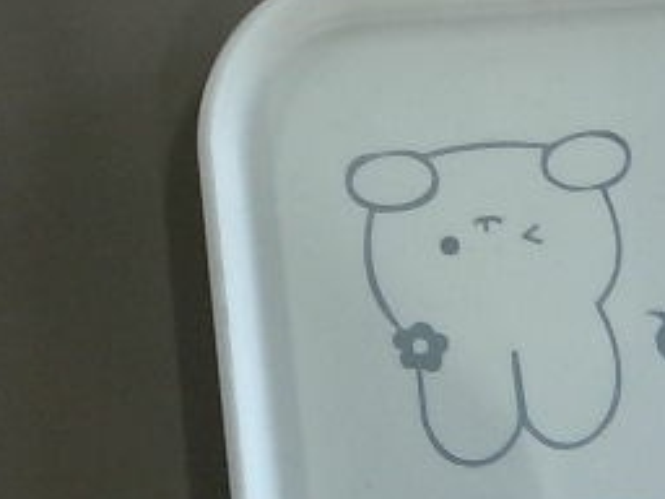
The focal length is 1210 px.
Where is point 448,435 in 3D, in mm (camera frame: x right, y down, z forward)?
(21, 34, 227)

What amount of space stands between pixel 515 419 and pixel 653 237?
0.04 metres

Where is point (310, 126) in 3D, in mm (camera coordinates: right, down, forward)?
(-4, -23, 225)

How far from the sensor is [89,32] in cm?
22.0

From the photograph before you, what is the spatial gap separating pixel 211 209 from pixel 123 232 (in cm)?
1.6

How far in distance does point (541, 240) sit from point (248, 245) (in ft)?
0.18

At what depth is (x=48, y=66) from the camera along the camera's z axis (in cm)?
21.9

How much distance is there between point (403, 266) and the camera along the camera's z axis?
0.23 meters

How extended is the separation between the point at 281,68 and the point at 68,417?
73mm

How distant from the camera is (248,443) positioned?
0.22m

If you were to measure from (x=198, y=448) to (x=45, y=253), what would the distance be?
0.145 feet

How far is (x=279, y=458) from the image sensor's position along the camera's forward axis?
22.1 cm

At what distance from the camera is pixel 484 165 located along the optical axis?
9.08 inches

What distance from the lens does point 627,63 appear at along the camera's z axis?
0.24m

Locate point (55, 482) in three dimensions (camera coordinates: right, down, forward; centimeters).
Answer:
(-4.8, 4.0, 21.7)

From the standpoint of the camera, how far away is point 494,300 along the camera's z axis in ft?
0.75

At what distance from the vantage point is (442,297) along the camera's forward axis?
0.23 metres
